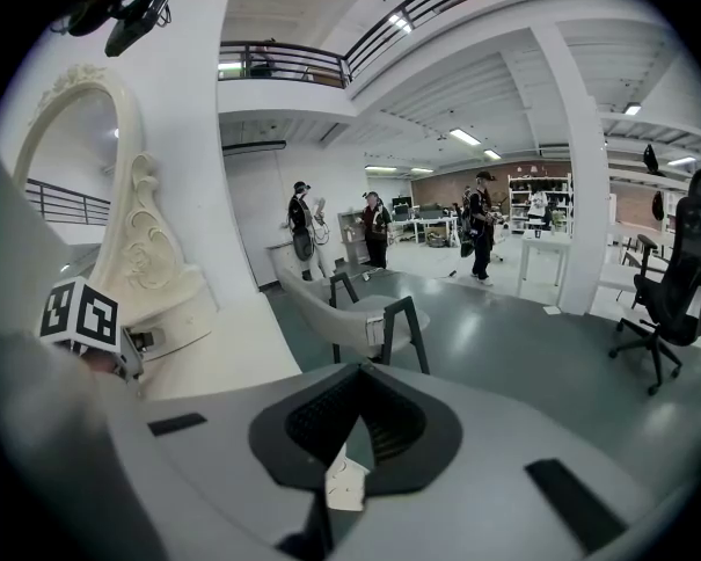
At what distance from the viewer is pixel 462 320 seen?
1260 millimetres

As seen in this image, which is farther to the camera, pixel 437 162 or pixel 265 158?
pixel 437 162

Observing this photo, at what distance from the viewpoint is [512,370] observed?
0.71m

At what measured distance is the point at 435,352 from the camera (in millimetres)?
1028

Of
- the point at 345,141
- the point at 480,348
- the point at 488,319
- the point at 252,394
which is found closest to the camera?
the point at 252,394

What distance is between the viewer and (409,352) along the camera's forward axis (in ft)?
3.37

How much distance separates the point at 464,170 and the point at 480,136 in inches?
62.05

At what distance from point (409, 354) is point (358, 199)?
3.35 metres

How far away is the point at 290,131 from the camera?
2.25 metres

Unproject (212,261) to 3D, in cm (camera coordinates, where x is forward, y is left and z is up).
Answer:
(36.7, 33.6, 4.6)

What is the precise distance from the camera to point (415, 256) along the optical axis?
367.2 cm

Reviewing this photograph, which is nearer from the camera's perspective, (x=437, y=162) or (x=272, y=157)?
(x=272, y=157)

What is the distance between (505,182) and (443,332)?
5887mm

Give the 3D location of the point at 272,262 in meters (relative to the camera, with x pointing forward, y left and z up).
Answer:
(2.692, 1.246, 0.286)

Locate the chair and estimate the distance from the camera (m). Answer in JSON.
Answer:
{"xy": [357, 313], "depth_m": 0.494}

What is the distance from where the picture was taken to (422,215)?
4.58m

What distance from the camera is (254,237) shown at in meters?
2.68

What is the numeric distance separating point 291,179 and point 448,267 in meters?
3.19
